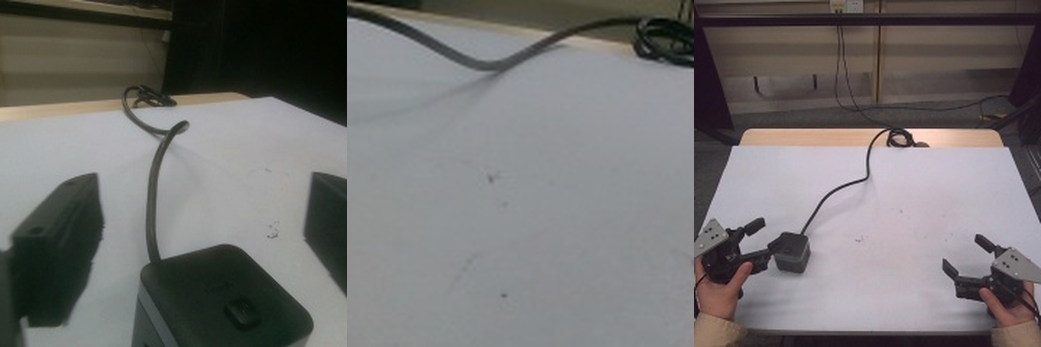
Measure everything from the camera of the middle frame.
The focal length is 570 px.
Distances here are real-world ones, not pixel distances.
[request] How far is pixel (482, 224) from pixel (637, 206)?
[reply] 73 millimeters.
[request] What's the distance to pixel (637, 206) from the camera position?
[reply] 268 millimeters.
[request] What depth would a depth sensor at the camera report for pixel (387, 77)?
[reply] 412 millimeters.
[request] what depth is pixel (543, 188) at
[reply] 279 millimeters.
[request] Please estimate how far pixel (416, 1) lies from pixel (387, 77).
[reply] 1087 millimeters.
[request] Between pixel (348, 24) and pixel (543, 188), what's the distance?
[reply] 346 millimeters.
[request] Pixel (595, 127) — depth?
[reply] 344 millimeters.
